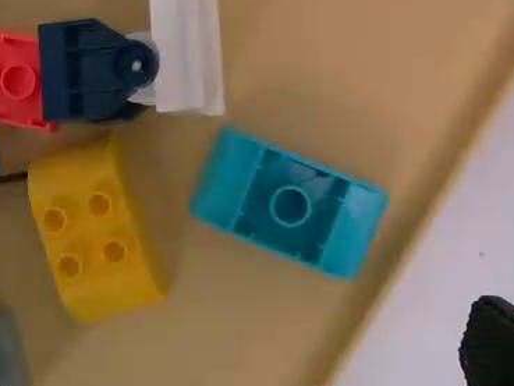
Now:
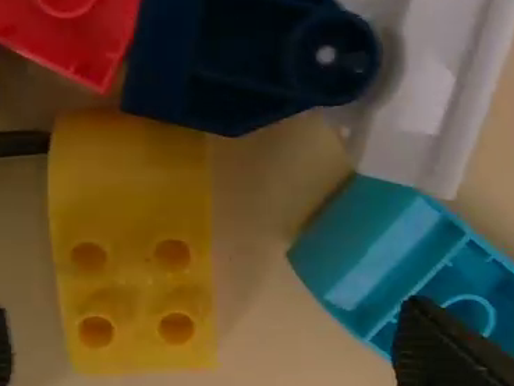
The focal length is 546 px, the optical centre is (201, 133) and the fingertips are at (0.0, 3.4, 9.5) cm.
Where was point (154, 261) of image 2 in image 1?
[91, 213]
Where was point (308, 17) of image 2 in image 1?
[114, 49]
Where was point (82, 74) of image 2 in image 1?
[35, 124]
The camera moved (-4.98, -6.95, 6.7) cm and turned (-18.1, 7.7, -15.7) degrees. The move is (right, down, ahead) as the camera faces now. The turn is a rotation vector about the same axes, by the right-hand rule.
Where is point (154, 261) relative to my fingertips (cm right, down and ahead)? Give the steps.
In image 1: (91, 213)
Lens distortion: small
With the camera's turn undone = (91, 213) rotated by (18.1, -7.7, 15.7) degrees = (16, -5)
Parallax in y = -5 - 261 = -266 px
Pixels from centre = -5 - 133 = -138 px
Depth = (focal length * move down - pixels from centre * move ahead) / parallax = (546 * (-6.95) - (-138) * 6.7) / (-266) = (-3794.7 - (-924.6)) / (-266) = -2870.1 / (-266) = 10.8 cm
Right of the camera = (x - centre x) * depth / focal length = (154 - 201) * 10.8 / 546 = -0.9 cm
Down from the camera = (y - centre y) * depth / focal length = (261 - 133) * 10.8 / 546 = 2.5 cm
Offset = (right, down, depth) - fingertips = (-0.9, 2.5, 10.8) - (0.0, 3.4, 9.5) = (-0.9, -0.9, 1.3) cm
Between the fingers? no
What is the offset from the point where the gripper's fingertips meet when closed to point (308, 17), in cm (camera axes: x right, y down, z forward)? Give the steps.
In image 1: (114, 49)
Lens distortion: small
With the camera's turn undone = (114, 49) rotated by (18.1, -7.7, 15.7) degrees = (78, -183)
Parallax in x = 78 - 308 = -230 px
Pixels from centre = 78 - 201 = -123 px
Depth = (focal length * move right - pixels from centre * move ahead) / parallax = (546 * (-4.98) - (-123) * 6.7) / (-230) = (-2719.08 - (-824.1)) / (-230) = -1894.98 / (-230) = 8.2 cm
Right of the camera = (x - centre x) * depth / focal length = (308 - 201) * 8.2 / 546 = 1.6 cm
Down from the camera = (y - centre y) * depth / focal length = (17 - 133) * 8.2 / 546 = -1.7 cm
Offset = (right, down, depth) - fingertips = (1.6, -1.7, 8.2) - (0.0, 3.4, 9.5) = (1.6, -5.1, -1.3) cm
Between the fingers? no
